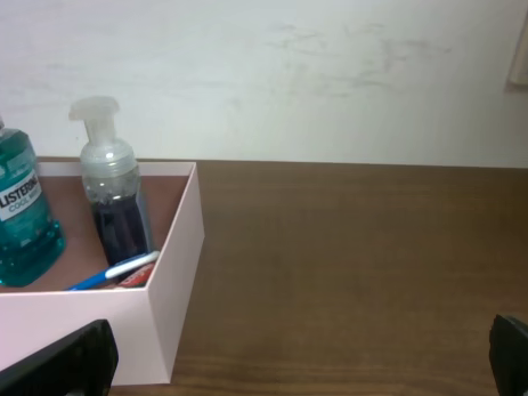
> State the distance between the gripper fingertips and the toothbrush. I need it in inches.
Approx. 11.0 inches
